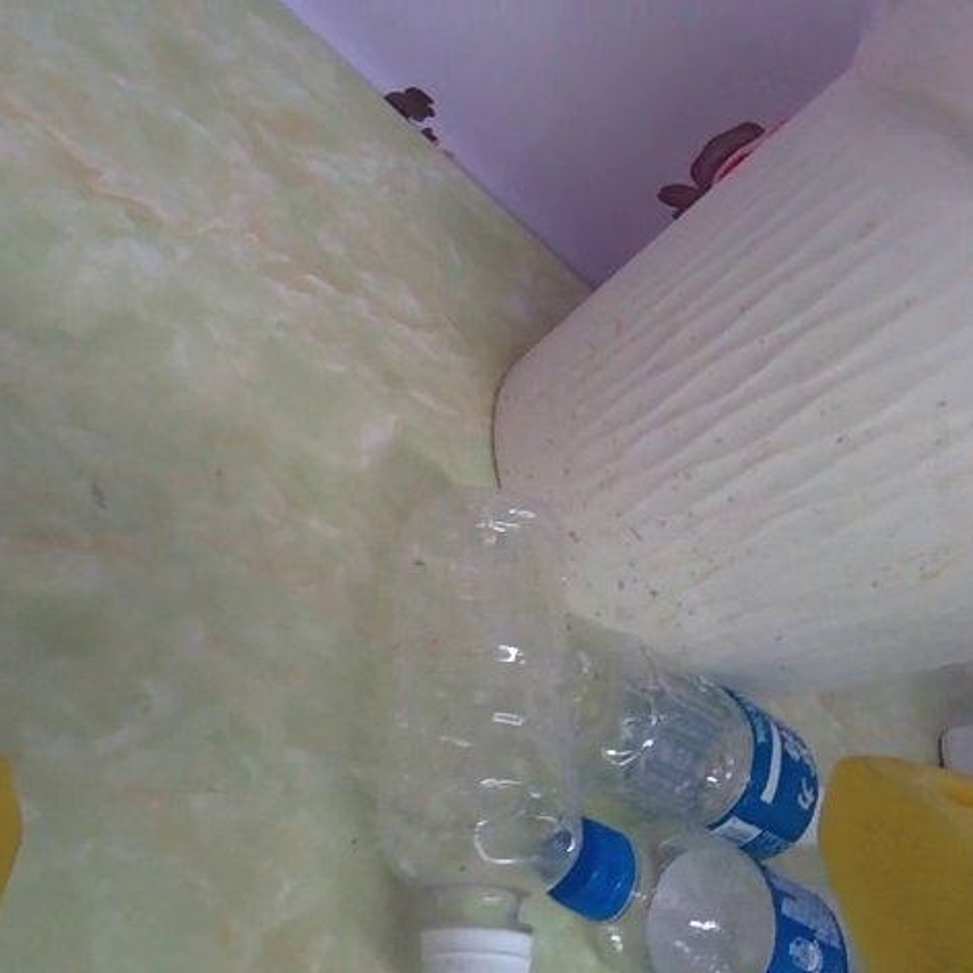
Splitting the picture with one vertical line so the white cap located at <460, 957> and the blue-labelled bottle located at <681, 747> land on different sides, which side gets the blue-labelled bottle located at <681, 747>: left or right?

Right

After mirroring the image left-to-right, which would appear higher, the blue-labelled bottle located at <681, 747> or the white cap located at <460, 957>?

The blue-labelled bottle

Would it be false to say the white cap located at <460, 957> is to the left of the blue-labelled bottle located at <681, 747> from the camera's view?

No

